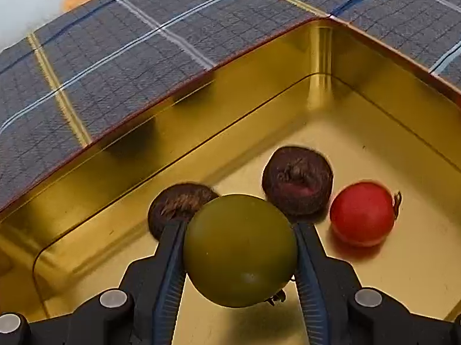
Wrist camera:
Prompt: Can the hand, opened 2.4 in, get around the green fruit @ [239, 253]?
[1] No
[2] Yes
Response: 2

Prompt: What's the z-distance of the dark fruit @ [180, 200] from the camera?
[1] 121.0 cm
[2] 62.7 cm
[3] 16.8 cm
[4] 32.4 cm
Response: 3

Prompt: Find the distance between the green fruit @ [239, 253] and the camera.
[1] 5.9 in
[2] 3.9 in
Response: 2

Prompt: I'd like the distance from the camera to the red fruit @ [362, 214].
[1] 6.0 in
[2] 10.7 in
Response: 1

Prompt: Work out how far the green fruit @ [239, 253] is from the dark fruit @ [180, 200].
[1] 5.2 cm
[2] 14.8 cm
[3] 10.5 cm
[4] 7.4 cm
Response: 4

